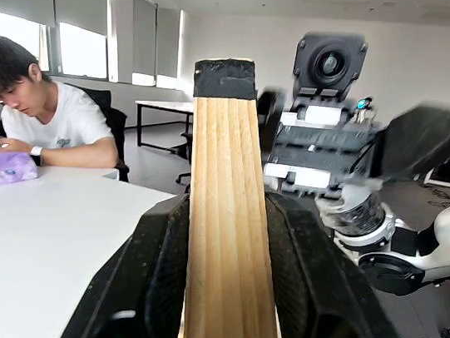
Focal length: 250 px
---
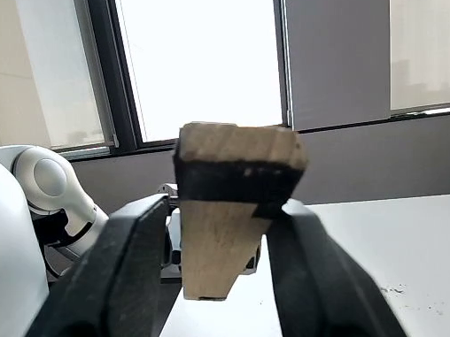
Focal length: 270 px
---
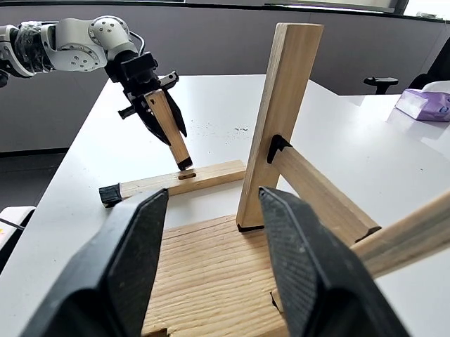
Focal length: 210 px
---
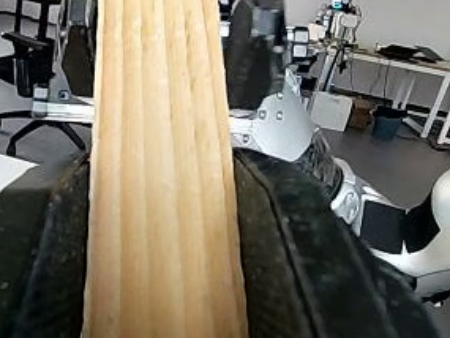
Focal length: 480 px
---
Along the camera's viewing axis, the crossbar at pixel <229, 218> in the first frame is 3.3in out.
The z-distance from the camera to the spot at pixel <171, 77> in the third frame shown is 12.2in.
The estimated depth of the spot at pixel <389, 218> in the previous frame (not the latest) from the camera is 12.2in.
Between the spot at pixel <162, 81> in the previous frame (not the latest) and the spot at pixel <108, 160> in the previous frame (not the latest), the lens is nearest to the spot at pixel <162, 81> in the previous frame (not the latest).
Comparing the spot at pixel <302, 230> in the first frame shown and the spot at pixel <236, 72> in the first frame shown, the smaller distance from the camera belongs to the spot at pixel <302, 230> in the first frame shown.
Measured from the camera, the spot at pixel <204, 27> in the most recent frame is 4.2in away.
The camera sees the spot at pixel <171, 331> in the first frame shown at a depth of 2.5in.
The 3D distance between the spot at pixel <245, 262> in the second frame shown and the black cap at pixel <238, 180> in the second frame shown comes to 2.0in.
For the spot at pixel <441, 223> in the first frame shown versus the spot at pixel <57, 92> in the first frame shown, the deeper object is the spot at pixel <57, 92> in the first frame shown.
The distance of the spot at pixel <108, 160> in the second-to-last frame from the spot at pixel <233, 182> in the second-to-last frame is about 9.2in.
